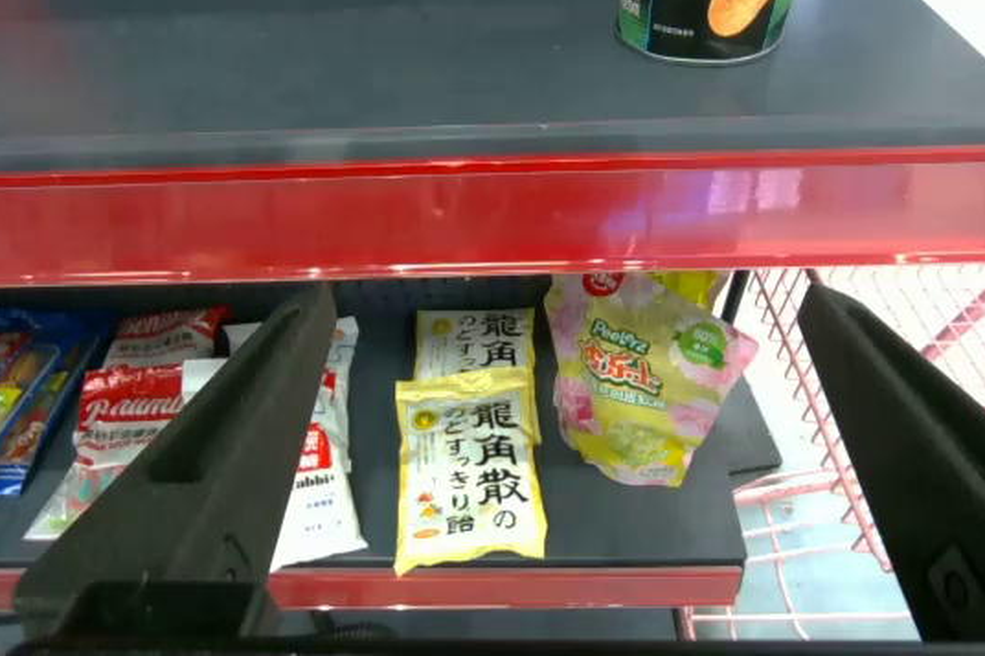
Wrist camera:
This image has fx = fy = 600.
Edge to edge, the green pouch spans 14.4 cm.
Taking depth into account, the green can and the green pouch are 29.2 cm apart.
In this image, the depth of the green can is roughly 22.0 cm.
